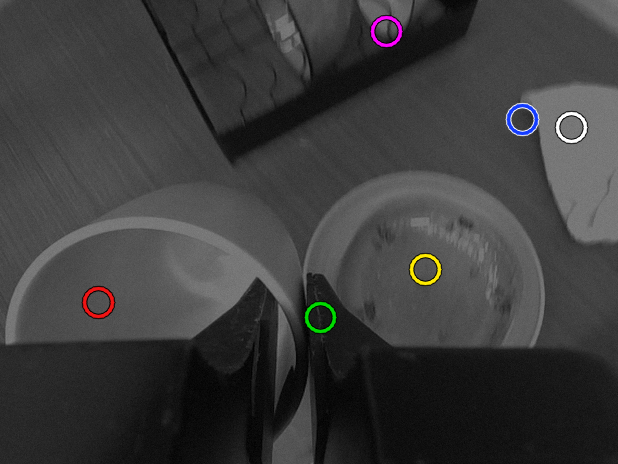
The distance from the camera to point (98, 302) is 151mm.
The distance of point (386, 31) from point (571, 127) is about 204mm.
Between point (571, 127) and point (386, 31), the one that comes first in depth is point (571, 127).
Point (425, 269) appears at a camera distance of 377mm.
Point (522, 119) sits 422mm from the camera.
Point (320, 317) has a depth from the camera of 98mm.
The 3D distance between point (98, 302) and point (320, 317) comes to 94mm.
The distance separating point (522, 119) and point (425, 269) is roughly 187mm.
